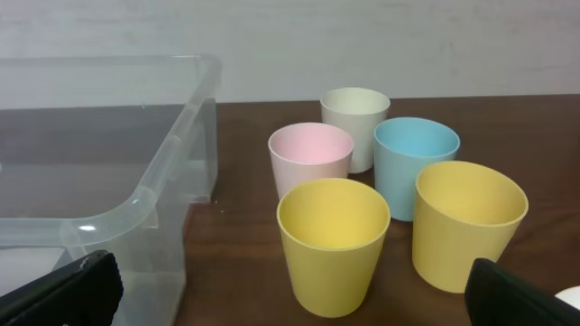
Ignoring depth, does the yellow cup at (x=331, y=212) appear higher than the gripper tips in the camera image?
Yes.

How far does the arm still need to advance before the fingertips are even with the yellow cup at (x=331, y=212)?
That'd be 6.6 in.

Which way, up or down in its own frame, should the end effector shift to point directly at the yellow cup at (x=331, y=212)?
It's down.

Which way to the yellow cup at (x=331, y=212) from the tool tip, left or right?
From what I can see, right.

